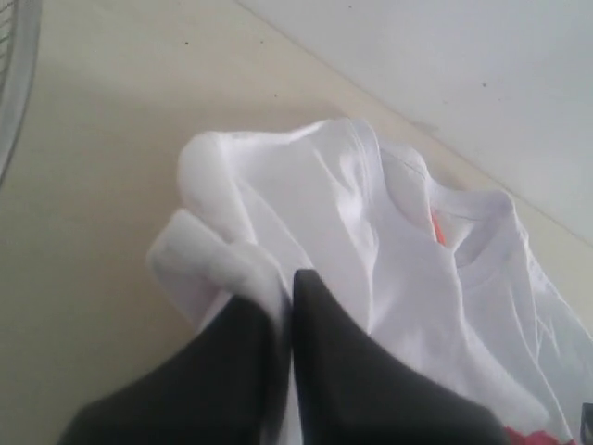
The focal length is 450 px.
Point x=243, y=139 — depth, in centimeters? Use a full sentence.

Point x=243, y=139 lies at roughly 25.3 cm from the camera.

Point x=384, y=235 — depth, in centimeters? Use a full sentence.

Point x=384, y=235 lies at roughly 29.2 cm from the camera.

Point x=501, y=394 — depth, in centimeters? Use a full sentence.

Point x=501, y=394 lies at roughly 31.9 cm from the camera.

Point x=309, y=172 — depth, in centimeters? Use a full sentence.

Point x=309, y=172 lies at roughly 26.7 cm from the camera.

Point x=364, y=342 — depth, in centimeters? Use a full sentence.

Point x=364, y=342 lies at roughly 8.5 cm from the camera.

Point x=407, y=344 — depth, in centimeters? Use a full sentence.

Point x=407, y=344 lies at roughly 27.5 cm from the camera.

